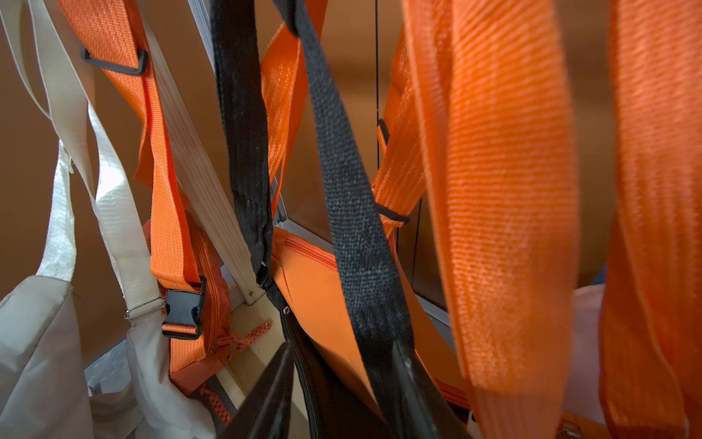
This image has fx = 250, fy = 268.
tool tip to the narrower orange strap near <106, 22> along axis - 14.0 cm.
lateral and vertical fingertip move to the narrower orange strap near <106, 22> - Left by 16.4 cm and up by 12.2 cm.
